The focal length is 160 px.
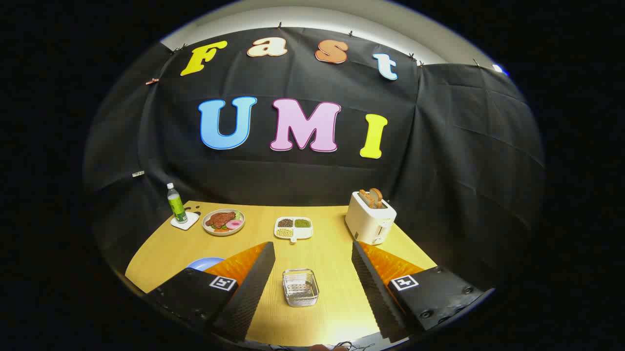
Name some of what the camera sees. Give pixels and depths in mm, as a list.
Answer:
- holder (300, 287): 326 mm

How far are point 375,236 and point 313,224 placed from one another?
0.916 ft

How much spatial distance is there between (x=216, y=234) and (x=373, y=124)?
3.159 feet

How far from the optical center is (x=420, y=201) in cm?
84.9

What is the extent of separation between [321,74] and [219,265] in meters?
0.910

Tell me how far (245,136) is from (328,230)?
0.628m

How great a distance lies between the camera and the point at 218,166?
2.358 ft

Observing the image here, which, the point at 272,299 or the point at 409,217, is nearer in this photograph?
the point at 272,299

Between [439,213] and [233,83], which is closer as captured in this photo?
[233,83]

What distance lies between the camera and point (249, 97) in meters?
0.630

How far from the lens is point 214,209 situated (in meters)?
0.710

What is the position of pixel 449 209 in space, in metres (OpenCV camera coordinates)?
(0.759, 0.181, 0.663)

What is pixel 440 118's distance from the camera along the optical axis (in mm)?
678

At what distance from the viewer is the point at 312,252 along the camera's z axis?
496mm

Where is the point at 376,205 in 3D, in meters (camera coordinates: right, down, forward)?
(0.217, 0.097, 0.545)

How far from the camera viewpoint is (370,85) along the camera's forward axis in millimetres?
707

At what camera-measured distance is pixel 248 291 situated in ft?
0.218

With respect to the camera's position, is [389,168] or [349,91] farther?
[389,168]
